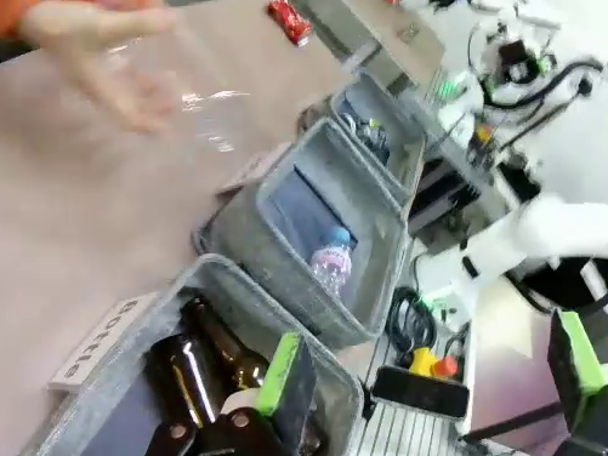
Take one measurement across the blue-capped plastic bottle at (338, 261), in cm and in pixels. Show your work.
True span ≈ 5.1 cm
Edges: (316, 251), (351, 267)
Span in the image = √((351 - 316)² + (267 - 251)²) = 38 px
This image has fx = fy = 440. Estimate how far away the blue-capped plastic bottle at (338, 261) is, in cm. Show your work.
Depth = focal length × true span / span in the image = 440 × 5.1 / 38 = 59.1 cm
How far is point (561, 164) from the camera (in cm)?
314.5
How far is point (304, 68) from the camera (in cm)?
90.5
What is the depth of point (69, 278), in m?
0.348
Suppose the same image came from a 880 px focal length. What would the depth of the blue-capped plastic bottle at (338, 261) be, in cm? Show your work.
Depth = focal length × true span / span in the image = 880 × 5.1 / 38 = 118.1 cm
